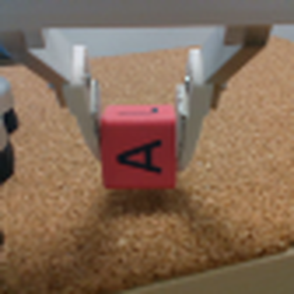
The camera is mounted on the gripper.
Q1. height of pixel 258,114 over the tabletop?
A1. Its height is 0 mm.

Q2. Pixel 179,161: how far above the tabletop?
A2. It's 23 mm up.

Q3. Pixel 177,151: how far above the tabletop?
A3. Its height is 29 mm.

